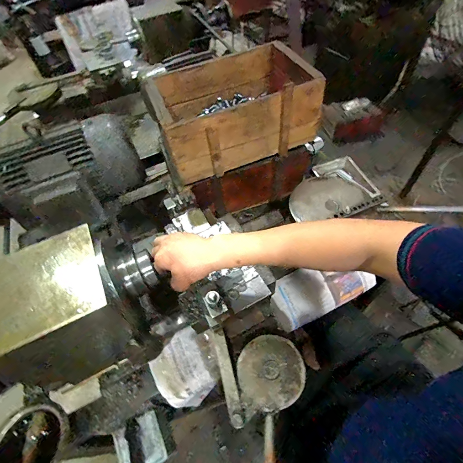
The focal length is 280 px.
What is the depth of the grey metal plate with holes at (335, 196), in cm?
64.0
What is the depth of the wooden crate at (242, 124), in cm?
68.0
